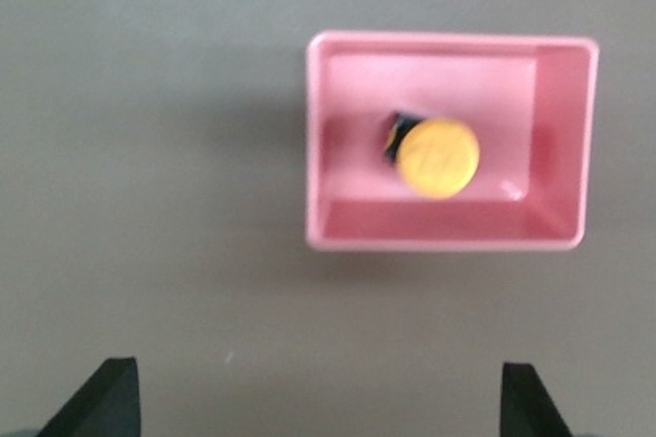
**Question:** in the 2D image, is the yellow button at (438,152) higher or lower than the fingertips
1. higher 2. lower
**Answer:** 1

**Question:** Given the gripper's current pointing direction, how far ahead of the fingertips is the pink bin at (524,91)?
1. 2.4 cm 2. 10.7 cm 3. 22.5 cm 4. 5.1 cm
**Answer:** 3

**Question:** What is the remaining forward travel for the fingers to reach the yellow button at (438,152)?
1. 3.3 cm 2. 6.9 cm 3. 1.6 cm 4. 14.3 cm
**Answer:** 4

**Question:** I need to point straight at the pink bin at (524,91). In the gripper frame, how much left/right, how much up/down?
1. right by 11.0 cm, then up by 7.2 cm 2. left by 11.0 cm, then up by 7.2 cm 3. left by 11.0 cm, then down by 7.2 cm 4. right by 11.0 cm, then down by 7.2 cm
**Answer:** 1

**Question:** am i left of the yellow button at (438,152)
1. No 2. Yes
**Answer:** 2

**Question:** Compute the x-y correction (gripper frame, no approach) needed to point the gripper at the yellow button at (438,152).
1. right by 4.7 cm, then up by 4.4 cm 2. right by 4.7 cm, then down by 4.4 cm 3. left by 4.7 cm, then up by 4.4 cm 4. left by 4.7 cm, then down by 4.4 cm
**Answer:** 1

